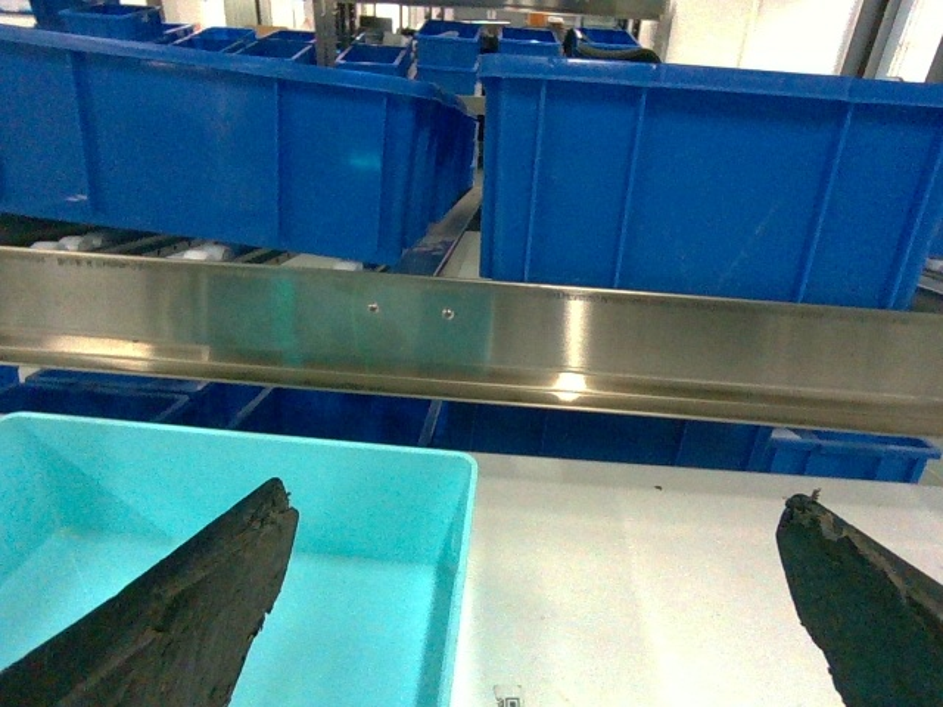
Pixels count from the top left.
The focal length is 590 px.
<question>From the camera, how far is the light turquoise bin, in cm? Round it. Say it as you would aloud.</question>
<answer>forty-one centimetres</answer>
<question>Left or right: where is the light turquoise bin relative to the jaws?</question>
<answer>left</answer>
